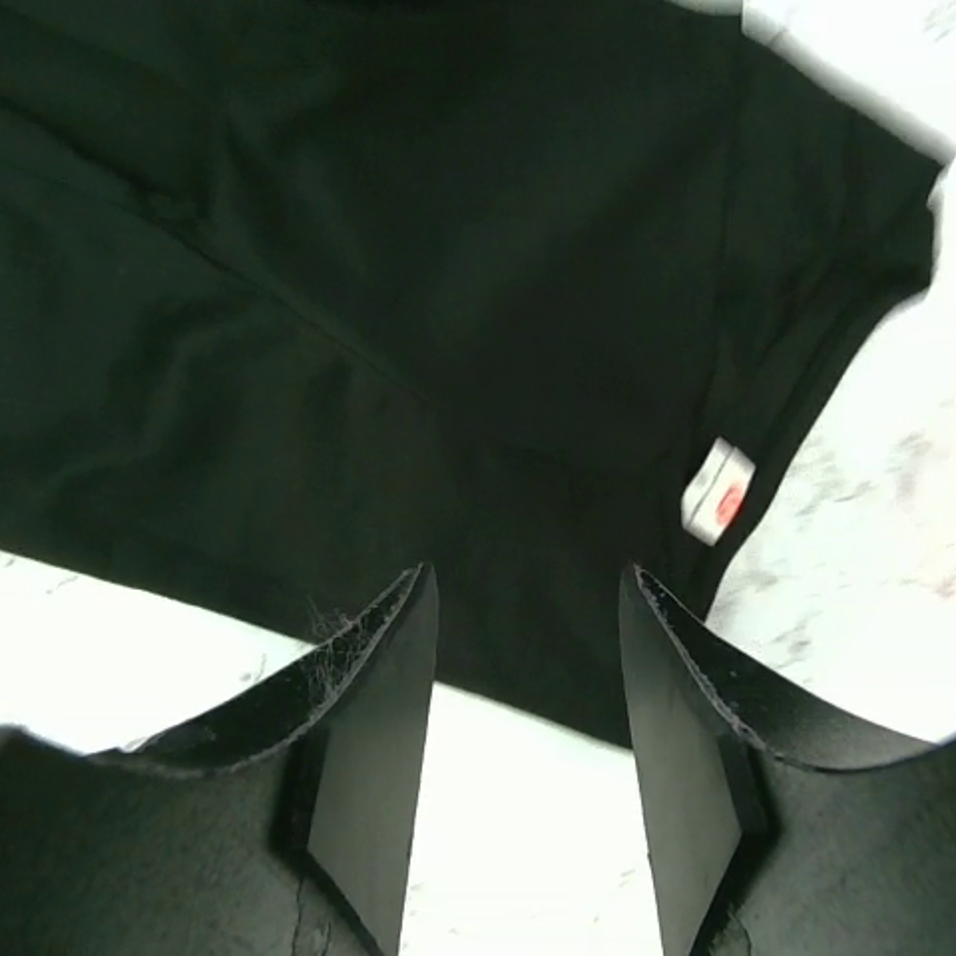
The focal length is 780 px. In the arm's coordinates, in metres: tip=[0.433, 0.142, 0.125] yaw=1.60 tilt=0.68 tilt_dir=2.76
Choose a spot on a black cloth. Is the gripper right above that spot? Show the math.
Black cloth: pixel (303, 299)
Where the gripper would land: (424, 465)
Gap right in the image ≈ -0.033 m
Gap up in the image ≈ 0.052 m
Image right, in the arm's axes = (cos(yaw), sin(yaw)) = (cos(1.60), sin(1.60)) = (-0.029, 1.000)
Image up, in the arm's axes = (-sin(yaw), cos(yaw)) = (-1.000, -0.029)
Move = gap right × image right + gap up × image up = -0.033 × (-0.029, 1.000) + 0.052 × (-1.000, -0.029) = (-0.051, -0.035) m
Goal = tip + move = (0.433, 0.142) + (-0.051, -0.035) = (0.382, 0.107) m
Distance to move = √((-0.051)² + (-0.035)²) = 0.062 m
Lined up (within 0.02 m)? 0.062 ≥ 0.02, so no
